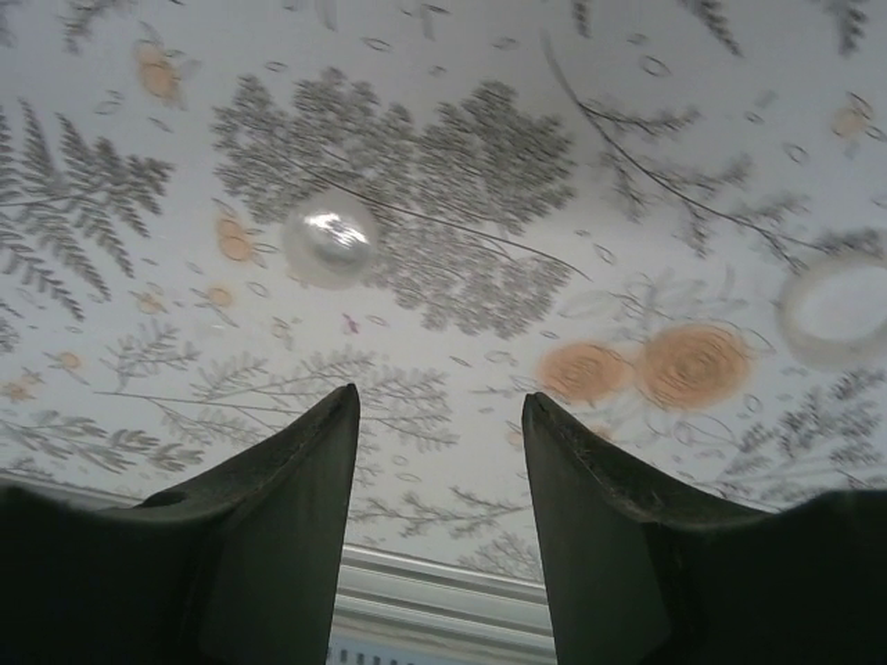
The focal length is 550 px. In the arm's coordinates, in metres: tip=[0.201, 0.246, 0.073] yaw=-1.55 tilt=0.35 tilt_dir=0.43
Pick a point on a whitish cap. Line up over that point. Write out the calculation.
Whitish cap: at (330, 238)
Going straight down, the gripper lands at: (467, 294)
Offset right in the picture ≈ -0.051 m
Offset up in the picture ≈ 0.020 m
Picture right, in the arm's axes = (cos(yaw), sin(yaw)) = (cos(-1.55), sin(-1.55)) = (0.021, -1.000)
Picture up, in the arm's axes = (-sin(yaw), cos(yaw)) = (1.000, 0.021)
Move = offset right × picture right + offset up × picture up = -0.051 × (0.021, -1.000) + 0.020 × (1.000, 0.021) = (0.019, 0.051) m
New position = tip + move = (0.201, 0.246) + (0.019, 0.051) = (0.220, 0.297) m
Length of the move = √(0.019² + 0.051²) = 0.054 m
Lined up to begin with (within 0.02 m)? 0.054 ≥ 0.02, so no
